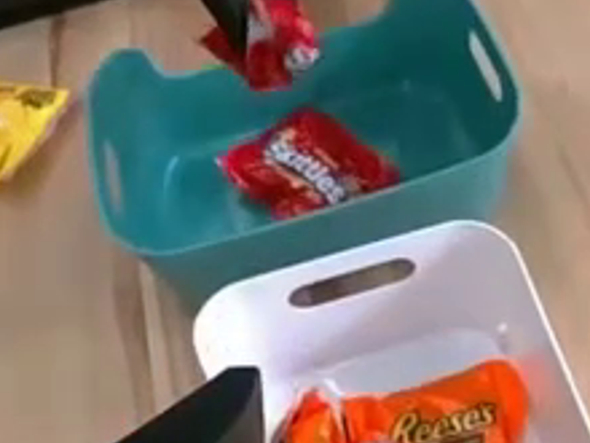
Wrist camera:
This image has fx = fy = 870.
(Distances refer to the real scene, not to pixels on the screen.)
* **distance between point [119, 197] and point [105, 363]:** 8.7 cm
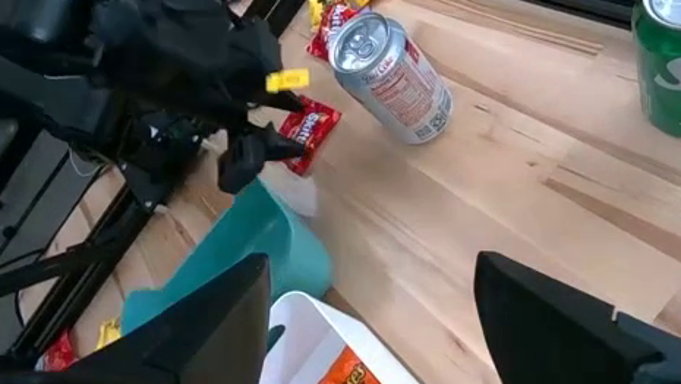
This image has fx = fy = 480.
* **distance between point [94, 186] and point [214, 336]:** 79.1 cm
